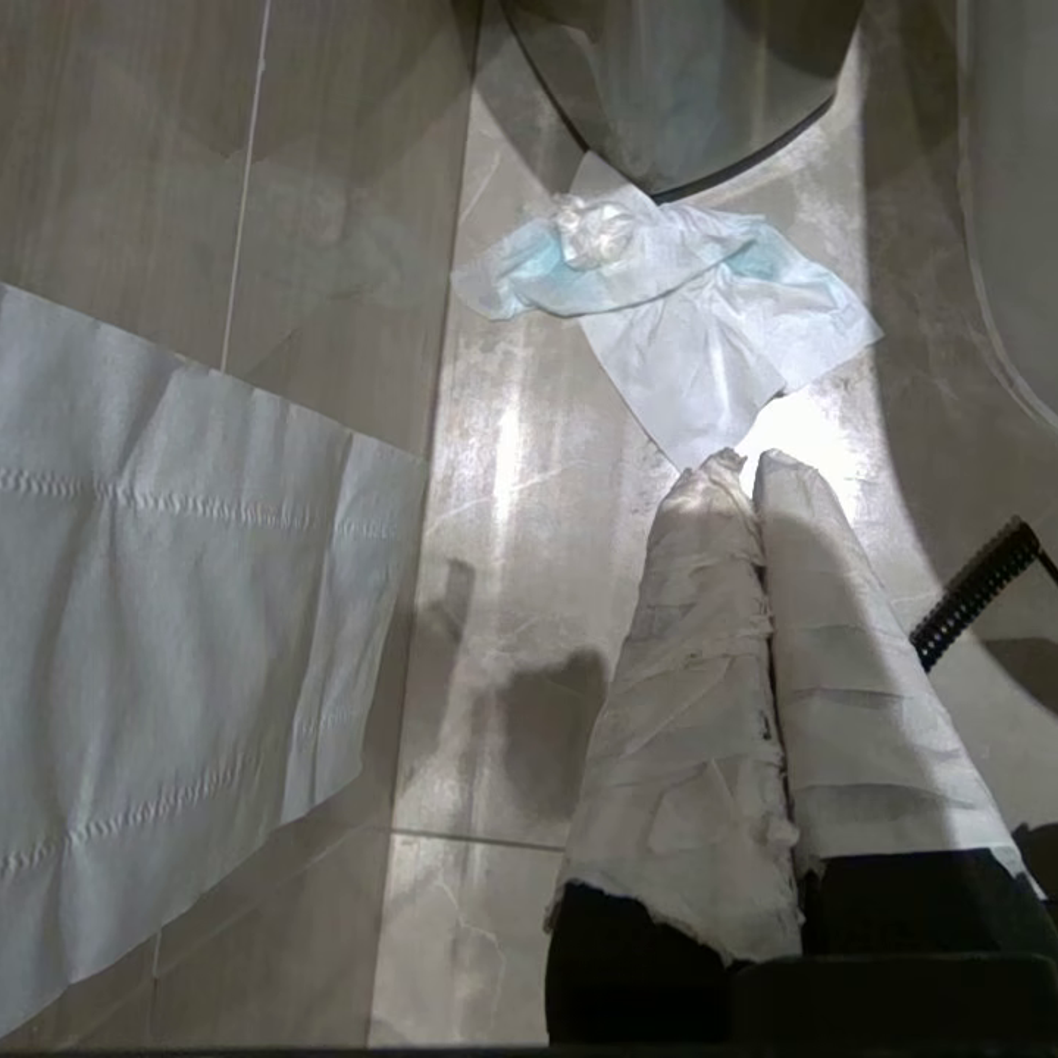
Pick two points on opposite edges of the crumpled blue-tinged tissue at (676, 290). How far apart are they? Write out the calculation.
Actual size ≈ 13.8 cm
Edge pixels: (610, 378), (735, 213)
Size in pixels = sqrt((735 - 610)^2 + (378 - 213)^2) = 207 px
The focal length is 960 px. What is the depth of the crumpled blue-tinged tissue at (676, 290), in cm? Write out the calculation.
Depth = focal length * actual size / size in pixels = 960 * 13.8 / 207 = 64.0 cm
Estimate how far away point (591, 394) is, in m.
0.64
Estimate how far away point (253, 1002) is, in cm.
45.8
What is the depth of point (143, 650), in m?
0.16
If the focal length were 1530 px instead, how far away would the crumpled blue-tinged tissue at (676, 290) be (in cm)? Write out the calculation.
Depth = focal length * actual size / size in pixels = 1530 * 13.8 / 207 = 102.0 cm
